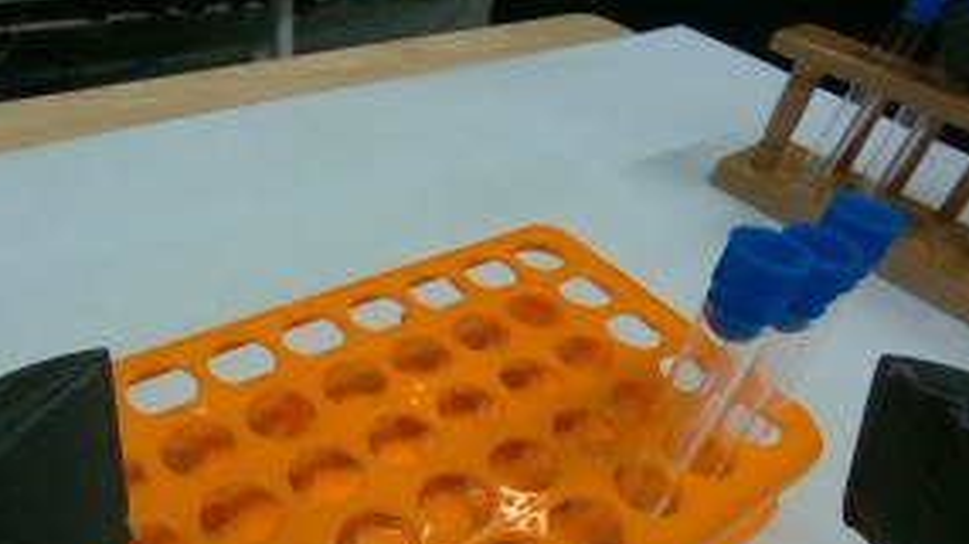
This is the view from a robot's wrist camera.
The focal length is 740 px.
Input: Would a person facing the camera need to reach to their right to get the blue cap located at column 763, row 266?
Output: No
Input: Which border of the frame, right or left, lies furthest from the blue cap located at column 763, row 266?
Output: Left
